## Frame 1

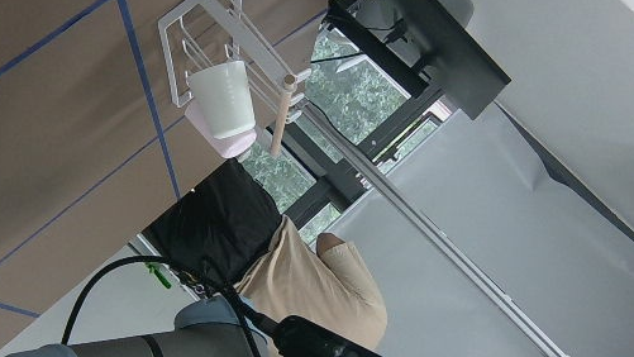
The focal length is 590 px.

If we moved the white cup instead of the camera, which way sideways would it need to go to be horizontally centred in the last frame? right
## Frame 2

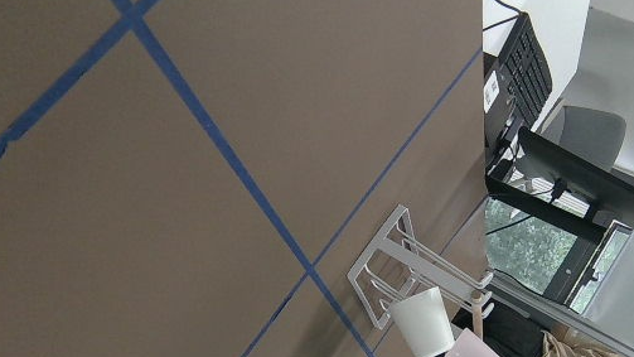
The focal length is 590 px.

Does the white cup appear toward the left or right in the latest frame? right
